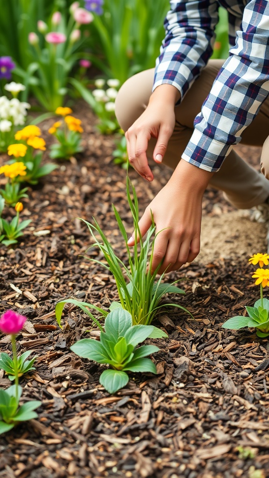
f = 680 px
* **the green leafy plant near (x=131, y=274) width estimate:** 0.27 m
* **real length of the plant stem near (x=15, y=363):** 0.12 m
